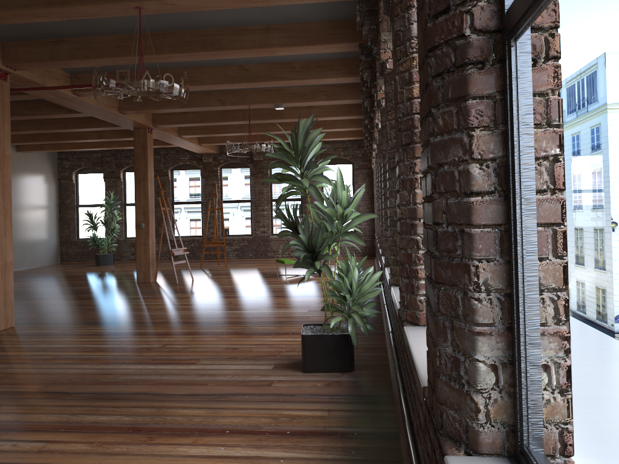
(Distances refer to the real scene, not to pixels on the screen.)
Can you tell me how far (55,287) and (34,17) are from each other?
677cm

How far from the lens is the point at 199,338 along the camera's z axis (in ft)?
18.5

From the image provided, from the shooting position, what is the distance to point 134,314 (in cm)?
714

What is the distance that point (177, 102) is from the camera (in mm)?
5011

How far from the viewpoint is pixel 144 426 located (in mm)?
3285

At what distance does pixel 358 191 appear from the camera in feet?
13.3

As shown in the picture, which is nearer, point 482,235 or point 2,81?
point 482,235

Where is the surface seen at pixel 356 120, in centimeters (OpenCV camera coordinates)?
(103, -189, 1167)

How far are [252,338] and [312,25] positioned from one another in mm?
3437

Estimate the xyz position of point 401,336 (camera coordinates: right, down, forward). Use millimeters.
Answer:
(526, 741, 3077)

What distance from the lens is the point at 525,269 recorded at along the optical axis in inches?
46.4

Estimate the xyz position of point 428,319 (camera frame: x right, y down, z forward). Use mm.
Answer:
(350, 331, 1571)

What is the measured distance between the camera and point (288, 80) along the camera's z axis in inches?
291

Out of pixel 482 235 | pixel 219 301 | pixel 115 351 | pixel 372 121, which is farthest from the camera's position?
pixel 372 121

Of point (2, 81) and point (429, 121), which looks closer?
point (429, 121)

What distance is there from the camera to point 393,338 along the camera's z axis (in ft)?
12.8

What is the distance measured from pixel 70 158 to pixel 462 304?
16.5m

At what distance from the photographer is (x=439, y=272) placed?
1394 millimetres

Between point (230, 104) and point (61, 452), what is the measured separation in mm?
6773

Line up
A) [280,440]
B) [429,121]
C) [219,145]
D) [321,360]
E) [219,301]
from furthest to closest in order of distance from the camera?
[219,145] > [219,301] > [321,360] > [280,440] > [429,121]

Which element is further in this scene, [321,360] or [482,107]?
[321,360]

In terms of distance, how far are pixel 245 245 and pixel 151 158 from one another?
16.9 ft

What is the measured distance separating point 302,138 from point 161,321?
348 centimetres
